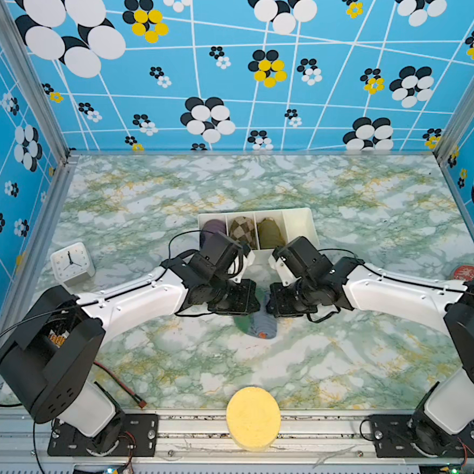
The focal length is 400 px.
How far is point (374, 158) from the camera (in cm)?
121.5
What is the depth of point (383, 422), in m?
0.761
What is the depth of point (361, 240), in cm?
103.1
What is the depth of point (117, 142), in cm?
123.4
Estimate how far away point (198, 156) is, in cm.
122.2
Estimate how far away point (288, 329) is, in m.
0.884
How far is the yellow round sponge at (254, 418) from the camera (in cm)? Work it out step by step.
Edges: (226, 418), (281, 418)
Actual span ≈ 10.2 cm
Span in the image = 281 − 226 = 55 px
Distance = focal length × actual span ÷ span in the image = 400 × 10.2 ÷ 55 = 74.2 cm
